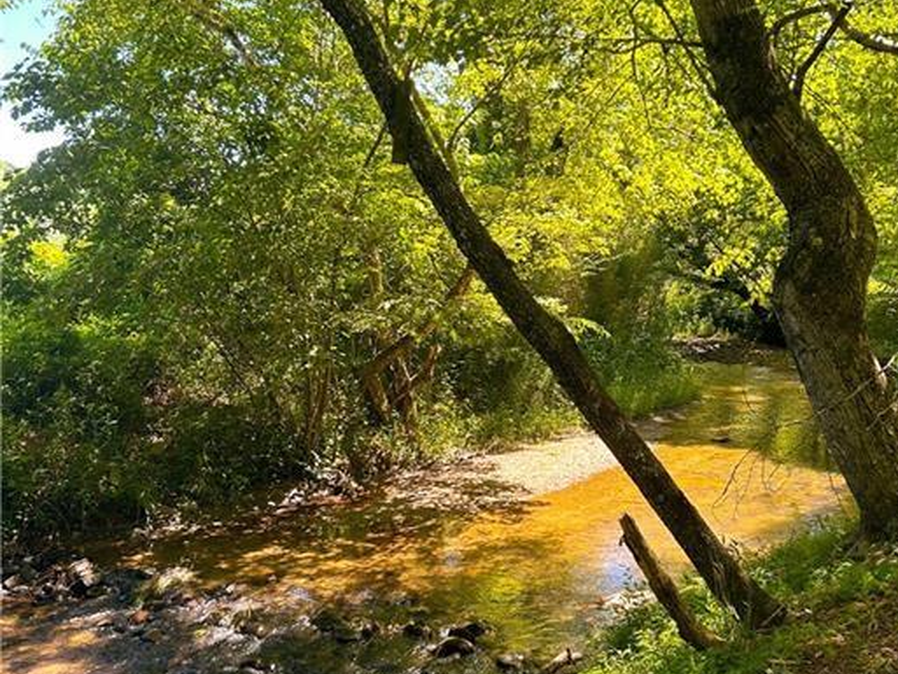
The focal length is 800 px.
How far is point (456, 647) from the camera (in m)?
6.453
